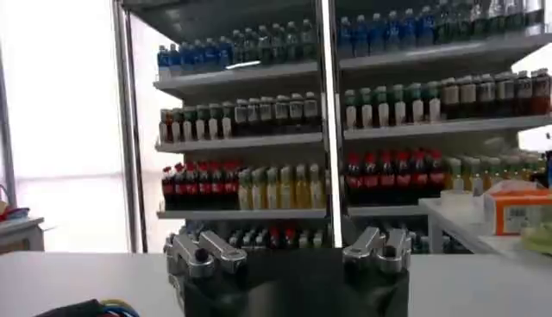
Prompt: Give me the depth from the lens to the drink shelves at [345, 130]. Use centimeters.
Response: 129.4 centimeters

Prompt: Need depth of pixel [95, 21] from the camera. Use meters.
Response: 2.312 meters

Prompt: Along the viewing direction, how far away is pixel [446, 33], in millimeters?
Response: 1301 millimeters

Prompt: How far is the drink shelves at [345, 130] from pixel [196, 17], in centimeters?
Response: 101.0 centimeters

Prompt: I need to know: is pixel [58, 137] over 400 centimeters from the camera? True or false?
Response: false

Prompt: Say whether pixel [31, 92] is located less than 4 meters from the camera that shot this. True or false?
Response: true

